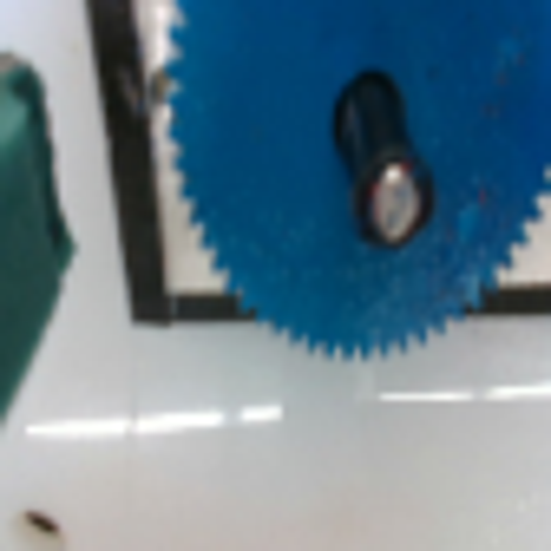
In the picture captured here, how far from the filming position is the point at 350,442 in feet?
0.998

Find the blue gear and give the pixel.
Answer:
[357, 160]
